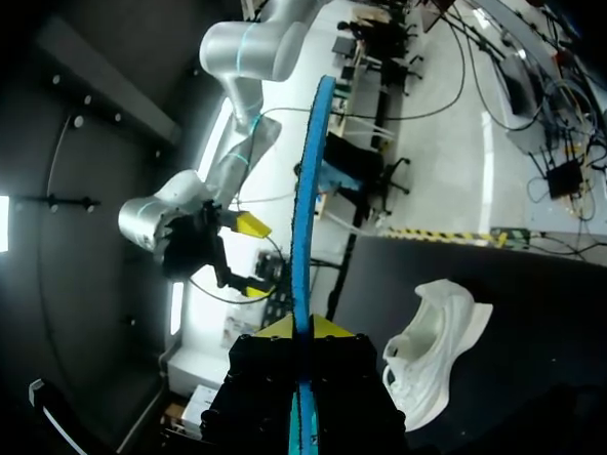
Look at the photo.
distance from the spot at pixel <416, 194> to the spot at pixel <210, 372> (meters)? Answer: ~3.938 m
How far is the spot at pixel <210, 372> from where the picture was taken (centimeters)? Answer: ~280.3 cm
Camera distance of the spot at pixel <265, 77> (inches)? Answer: ~12.6 in
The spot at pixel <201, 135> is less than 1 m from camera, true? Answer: no
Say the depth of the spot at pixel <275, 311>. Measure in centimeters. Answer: ~281.4 cm
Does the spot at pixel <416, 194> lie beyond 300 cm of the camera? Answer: no
